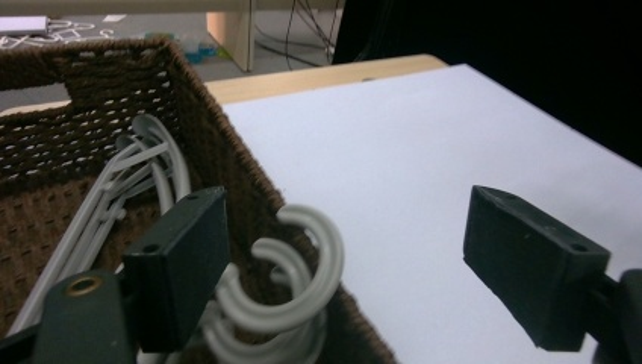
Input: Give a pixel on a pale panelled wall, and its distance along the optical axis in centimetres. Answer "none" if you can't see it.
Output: none
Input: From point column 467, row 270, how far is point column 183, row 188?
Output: 27.6cm
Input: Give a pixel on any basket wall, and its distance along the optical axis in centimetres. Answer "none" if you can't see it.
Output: column 114, row 91, 29.6cm
